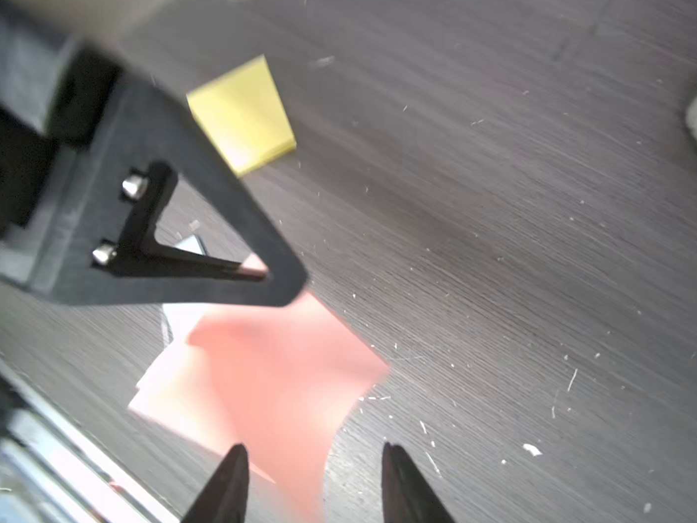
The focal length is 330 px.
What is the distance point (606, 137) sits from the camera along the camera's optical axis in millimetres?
273

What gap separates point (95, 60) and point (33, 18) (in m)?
0.011

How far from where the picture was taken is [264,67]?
285 mm

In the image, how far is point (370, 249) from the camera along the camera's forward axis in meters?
0.276

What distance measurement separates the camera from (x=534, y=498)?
25.3 cm

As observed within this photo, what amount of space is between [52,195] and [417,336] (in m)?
0.238

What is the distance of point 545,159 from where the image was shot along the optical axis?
0.274 metres

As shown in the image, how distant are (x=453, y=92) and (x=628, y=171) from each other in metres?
0.141

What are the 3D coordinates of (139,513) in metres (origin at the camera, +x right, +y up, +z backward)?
(-0.181, -0.203, -0.268)

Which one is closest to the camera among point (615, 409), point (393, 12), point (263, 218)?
point (263, 218)

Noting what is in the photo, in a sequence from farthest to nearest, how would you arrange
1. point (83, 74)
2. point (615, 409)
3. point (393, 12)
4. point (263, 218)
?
point (393, 12), point (615, 409), point (263, 218), point (83, 74)

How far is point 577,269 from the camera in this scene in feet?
0.869

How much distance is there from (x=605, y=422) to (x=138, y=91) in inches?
13.04

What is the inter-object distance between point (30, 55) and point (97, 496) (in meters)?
0.349

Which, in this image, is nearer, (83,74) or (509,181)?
(83,74)

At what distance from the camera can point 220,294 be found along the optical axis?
114mm

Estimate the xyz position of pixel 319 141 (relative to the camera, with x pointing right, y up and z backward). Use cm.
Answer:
(-2.7, 9.5, -28.6)

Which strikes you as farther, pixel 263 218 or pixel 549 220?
pixel 549 220

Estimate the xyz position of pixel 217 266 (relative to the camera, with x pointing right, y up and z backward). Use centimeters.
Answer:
(-5.0, -0.2, -12.2)

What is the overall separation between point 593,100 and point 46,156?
1.120 feet

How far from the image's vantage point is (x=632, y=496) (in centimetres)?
25.0

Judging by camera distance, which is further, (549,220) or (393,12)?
(393,12)

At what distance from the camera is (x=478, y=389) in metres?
0.262
